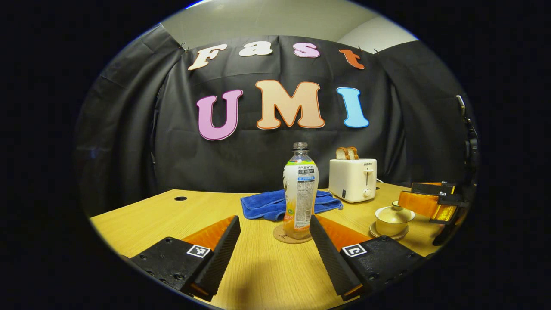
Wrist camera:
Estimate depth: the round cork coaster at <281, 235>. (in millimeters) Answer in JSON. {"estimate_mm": 261}
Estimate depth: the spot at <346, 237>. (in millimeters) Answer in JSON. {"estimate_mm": 83}
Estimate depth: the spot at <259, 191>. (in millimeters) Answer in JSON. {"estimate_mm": 787}
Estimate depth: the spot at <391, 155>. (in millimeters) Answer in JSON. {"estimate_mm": 721}
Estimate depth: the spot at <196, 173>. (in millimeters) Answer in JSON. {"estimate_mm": 778}
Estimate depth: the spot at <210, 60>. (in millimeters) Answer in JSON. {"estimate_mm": 787}
